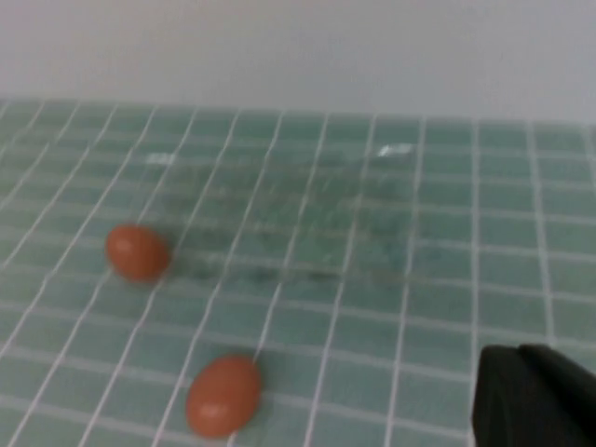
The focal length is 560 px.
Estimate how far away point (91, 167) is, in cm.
55.9
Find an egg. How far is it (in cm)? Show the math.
Position in the image: (224, 393)
Opposite edges: (187, 396), (259, 396)
Apparent span = 259 - 187 = 72 px
Real span ≈ 4.4 cm
Depth = focal length · real span / apparent span = 560 · 4.4 / 72 = 34.2 cm
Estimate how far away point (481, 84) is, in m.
0.502
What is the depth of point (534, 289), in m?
0.404
